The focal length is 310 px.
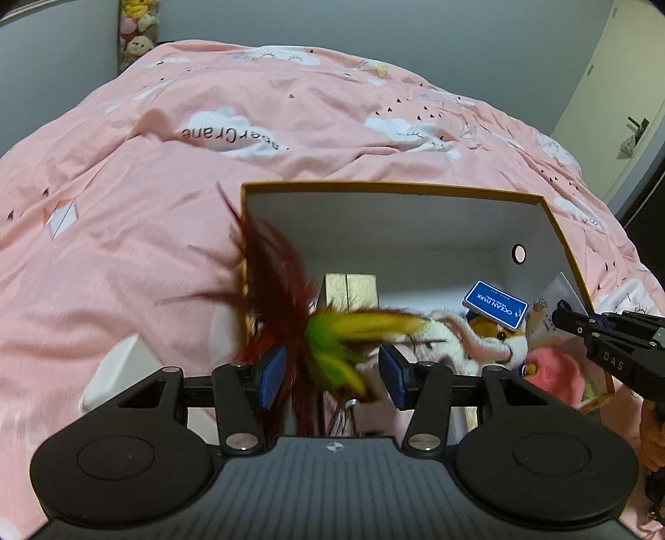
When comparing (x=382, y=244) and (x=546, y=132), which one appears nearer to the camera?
(x=382, y=244)

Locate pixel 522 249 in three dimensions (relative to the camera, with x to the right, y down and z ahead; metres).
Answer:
(0.211, -0.033, 0.303)

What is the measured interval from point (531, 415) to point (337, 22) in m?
2.00

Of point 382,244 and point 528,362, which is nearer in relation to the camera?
point 528,362

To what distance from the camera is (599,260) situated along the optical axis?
364 mm

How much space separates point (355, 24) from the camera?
1.37 metres

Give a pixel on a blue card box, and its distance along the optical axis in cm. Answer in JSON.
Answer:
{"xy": [495, 305], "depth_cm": 26.4}

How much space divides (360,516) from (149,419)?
0.05 m

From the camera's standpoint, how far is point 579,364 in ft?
0.71

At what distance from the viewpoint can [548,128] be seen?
1885 millimetres

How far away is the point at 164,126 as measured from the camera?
0.36 metres

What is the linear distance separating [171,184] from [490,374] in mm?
311

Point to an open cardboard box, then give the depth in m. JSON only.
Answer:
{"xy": [553, 226], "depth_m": 0.254}

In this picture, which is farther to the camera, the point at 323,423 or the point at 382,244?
the point at 382,244

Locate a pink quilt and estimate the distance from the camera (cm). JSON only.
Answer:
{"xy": [208, 187], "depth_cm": 29.2}

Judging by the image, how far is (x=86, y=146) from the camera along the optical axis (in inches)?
12.17

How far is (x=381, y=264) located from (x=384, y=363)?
0.670 ft

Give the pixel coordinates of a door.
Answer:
(615,96)

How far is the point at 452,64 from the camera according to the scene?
156.7 centimetres

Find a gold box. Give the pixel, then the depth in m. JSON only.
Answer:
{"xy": [351, 289], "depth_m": 0.241}

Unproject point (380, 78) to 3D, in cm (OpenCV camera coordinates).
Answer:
(14.4, -63.2, 83.0)

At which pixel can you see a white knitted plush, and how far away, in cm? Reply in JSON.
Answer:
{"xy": [453, 337], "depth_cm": 22.8}

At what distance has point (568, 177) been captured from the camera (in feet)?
2.30
